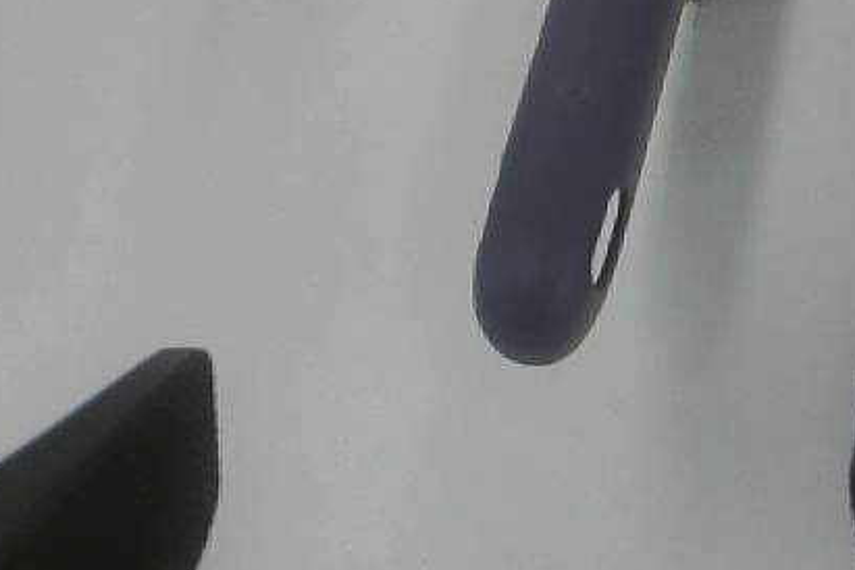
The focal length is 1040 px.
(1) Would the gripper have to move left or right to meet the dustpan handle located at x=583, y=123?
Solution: Right.
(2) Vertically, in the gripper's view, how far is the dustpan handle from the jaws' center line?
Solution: 0.4 cm up.
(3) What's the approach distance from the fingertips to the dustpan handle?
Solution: About 9.4 cm.
